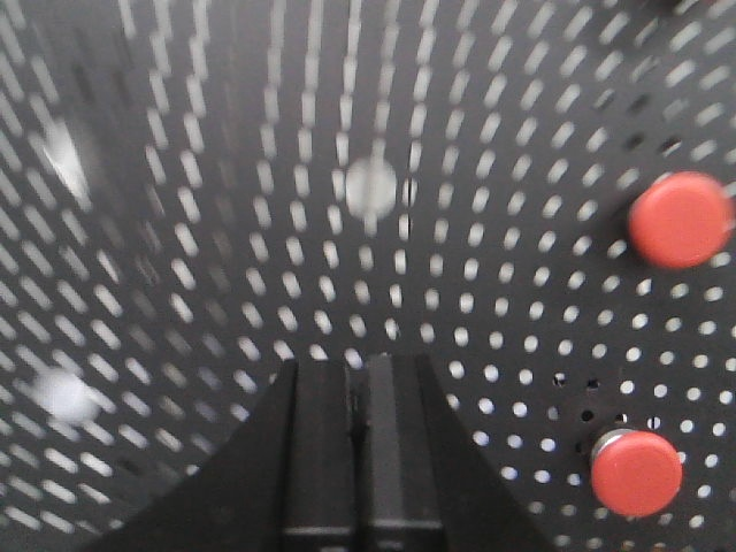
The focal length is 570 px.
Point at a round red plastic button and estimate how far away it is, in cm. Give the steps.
Pixel: (681, 219)
Edges: (656, 182), (706, 260)
Size in pixels = sqrt((706 - 656)**2 + (260 - 182)**2) = 93 px
Actual size ~ 3.9 cm
Depth = focal length * actual size / size in pixels = 570 * 3.9 / 93 = 23.9 cm
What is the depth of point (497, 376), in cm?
26.0
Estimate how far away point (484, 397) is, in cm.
26.0
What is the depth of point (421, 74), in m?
0.236
